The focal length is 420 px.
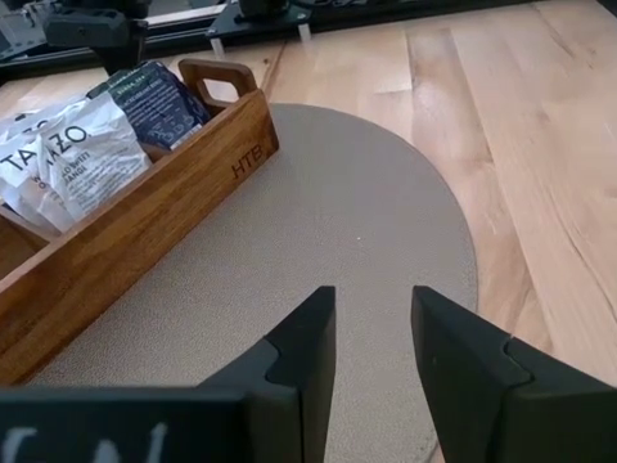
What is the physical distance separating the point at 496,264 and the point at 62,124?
239 mm

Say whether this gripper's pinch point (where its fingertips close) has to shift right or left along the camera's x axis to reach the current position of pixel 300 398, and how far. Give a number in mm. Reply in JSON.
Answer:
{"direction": "left", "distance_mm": 19}

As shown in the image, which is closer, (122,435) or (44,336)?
(122,435)

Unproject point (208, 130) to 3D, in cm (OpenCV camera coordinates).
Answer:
(-6.0, -6.1, 25.8)

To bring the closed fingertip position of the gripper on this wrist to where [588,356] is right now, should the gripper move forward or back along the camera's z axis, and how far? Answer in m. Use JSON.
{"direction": "forward", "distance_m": 0.055}

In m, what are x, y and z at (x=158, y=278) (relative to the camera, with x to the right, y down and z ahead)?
(-0.087, 0.027, 0.249)

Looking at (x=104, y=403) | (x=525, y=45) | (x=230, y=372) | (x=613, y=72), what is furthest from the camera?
(x=525, y=45)

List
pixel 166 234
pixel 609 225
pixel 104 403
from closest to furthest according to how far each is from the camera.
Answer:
pixel 104 403 → pixel 609 225 → pixel 166 234

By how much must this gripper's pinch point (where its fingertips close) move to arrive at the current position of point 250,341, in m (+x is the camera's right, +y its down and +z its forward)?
(-0.046, 0.034, 0.096)

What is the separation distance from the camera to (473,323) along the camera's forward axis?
0.260ft

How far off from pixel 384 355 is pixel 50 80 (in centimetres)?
56.9

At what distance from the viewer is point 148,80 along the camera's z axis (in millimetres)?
291

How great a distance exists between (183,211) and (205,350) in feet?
0.298

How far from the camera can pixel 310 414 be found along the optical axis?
0.067 m

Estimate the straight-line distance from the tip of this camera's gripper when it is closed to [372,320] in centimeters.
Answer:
9.3

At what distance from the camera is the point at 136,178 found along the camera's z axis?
235 millimetres

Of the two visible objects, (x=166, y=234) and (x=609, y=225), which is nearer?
(x=609, y=225)

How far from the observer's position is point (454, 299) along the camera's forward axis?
0.196 m

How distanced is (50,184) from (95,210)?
0.025 meters

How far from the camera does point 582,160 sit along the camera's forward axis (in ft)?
0.805

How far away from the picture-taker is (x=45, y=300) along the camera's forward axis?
212 mm

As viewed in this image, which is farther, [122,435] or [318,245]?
[318,245]

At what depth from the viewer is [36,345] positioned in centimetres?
21.5

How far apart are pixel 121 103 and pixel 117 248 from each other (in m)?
0.105

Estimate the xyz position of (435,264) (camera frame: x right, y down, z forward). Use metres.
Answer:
(0.066, 0.017, 0.213)

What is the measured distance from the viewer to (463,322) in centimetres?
8.0
